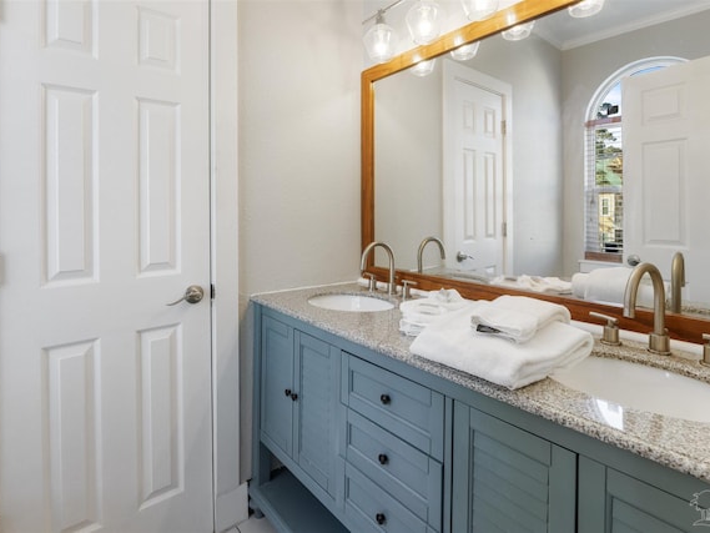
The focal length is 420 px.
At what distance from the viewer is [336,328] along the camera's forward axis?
4.34 ft

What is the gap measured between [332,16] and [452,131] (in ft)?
2.75

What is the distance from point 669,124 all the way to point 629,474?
942mm

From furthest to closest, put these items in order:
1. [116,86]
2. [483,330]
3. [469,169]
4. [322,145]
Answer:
[322,145] > [469,169] > [116,86] > [483,330]

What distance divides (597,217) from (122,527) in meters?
1.90

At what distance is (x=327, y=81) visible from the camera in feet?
6.52

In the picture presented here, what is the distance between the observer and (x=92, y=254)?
1.40m

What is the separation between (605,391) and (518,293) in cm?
50

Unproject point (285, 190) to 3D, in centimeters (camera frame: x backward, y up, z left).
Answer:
(-187, 34, 31)

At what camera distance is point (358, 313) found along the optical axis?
1.54m

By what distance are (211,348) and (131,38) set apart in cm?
114

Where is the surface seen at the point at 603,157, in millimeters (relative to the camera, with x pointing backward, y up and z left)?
(-1268, 329, -754)

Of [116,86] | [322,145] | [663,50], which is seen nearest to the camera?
[663,50]

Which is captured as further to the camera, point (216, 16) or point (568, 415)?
point (216, 16)

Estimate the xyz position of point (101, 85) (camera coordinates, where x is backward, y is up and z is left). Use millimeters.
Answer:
(-1388, 591, 826)

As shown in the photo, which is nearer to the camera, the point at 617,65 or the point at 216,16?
the point at 617,65

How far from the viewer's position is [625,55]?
1216 mm

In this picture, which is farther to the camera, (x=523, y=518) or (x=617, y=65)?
(x=617, y=65)

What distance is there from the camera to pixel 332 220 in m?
2.04

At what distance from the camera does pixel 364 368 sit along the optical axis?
48.5 inches

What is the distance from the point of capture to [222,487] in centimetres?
170

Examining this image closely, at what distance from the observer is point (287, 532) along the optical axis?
60.5 inches

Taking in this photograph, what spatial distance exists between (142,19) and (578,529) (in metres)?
1.88
